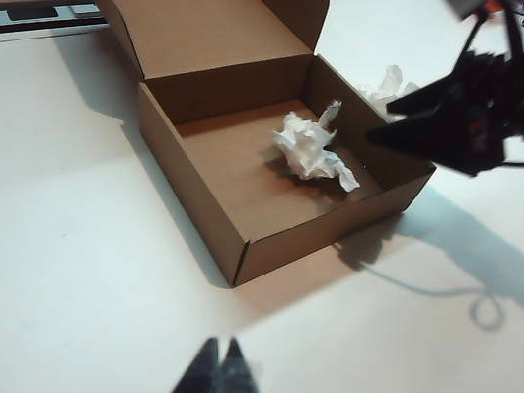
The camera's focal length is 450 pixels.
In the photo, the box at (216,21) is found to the left of the gripper.
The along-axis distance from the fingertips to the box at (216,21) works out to 44.5 centimetres.
